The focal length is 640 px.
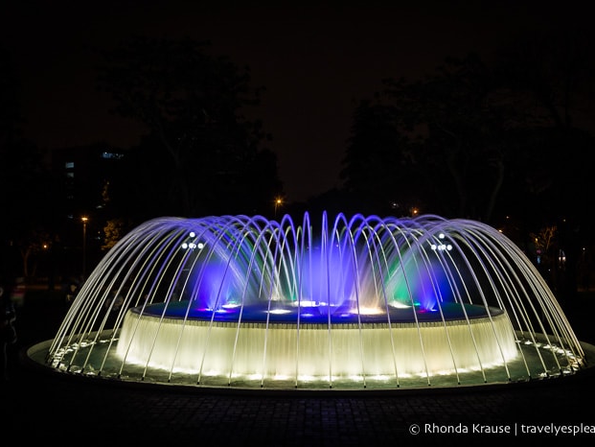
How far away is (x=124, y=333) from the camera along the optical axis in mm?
17518

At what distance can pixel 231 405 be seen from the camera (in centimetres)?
1144

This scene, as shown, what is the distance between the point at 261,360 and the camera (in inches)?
563

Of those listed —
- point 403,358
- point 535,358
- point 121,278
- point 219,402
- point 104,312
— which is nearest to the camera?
point 219,402

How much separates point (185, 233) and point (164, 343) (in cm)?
1147

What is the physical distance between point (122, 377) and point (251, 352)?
294cm

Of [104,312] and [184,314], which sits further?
[104,312]

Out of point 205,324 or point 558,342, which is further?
point 558,342

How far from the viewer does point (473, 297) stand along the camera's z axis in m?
37.4

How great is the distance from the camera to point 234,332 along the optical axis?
1452cm

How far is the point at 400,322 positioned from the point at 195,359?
485 centimetres

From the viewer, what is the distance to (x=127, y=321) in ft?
57.3

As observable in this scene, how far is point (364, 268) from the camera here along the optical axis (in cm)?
3158

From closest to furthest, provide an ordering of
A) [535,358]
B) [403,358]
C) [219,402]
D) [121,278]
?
[219,402] < [403,358] < [535,358] < [121,278]

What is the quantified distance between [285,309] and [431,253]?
76.2ft

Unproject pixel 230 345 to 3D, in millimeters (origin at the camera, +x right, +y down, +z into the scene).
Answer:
(-1529, 2789, 14533)

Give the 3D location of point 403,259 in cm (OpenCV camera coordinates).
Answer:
(596, 202, 3548)

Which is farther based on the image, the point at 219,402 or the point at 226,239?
the point at 226,239

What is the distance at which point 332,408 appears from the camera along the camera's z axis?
11.2 metres

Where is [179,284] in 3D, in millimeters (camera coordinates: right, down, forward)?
(-6836, 3534, 37016)

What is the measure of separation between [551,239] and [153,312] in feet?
174

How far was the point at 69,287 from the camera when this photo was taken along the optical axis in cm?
3327

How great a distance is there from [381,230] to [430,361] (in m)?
40.5
